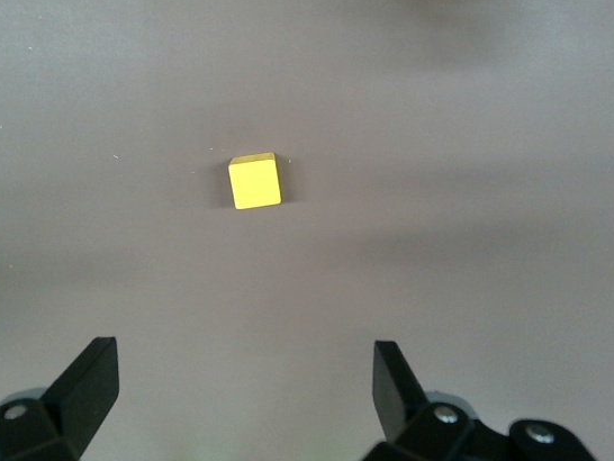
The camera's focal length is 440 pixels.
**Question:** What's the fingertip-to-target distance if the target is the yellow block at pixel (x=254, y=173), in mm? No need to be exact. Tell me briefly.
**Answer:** Distance is 305mm.

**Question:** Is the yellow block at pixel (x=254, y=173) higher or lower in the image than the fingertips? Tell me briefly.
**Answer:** The yellow block at pixel (x=254, y=173) is higher in the image.

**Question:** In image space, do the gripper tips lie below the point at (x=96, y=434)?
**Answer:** No.

